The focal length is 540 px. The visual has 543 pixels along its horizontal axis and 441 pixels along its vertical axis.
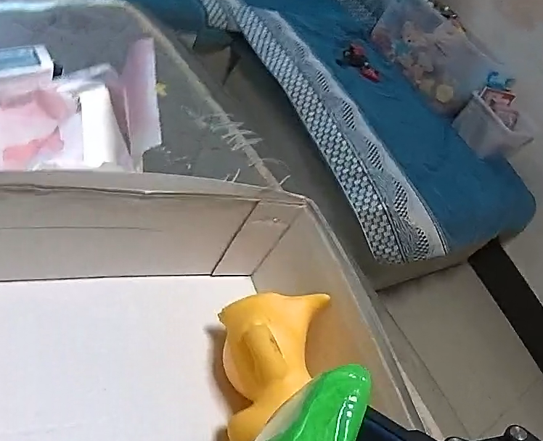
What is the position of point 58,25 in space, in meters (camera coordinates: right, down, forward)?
(-0.184, -0.178, 0.430)

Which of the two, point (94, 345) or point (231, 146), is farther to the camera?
point (231, 146)

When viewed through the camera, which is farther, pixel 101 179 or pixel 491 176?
pixel 491 176

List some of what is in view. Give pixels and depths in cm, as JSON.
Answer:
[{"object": "blue sofa", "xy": [402, 117], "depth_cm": 145.6}, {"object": "pink-white tissue pack", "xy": [59, 128], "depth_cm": 26.5}, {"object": "toy bin", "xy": [425, 45], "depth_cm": 160.0}, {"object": "yellow rubber duck", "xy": [266, 360], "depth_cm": 24.4}, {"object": "white cardboard box", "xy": [15, 248], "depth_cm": 24.0}]

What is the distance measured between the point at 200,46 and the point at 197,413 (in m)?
1.30

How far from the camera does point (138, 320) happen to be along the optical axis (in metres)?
0.28

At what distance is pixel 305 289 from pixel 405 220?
92.1 cm

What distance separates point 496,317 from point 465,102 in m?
0.74

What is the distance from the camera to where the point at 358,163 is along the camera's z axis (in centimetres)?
123.4

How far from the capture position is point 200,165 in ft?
1.27

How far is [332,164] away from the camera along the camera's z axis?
1250 mm

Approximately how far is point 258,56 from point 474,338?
1071 mm

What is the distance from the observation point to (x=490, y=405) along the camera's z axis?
4.754 feet

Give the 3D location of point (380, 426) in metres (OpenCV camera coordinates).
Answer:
(0.037, 0.069, 0.172)

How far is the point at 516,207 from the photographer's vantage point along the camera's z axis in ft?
5.10

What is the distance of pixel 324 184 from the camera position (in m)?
1.32

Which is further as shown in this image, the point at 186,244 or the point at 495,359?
the point at 495,359

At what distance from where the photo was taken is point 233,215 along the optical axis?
28.9 cm
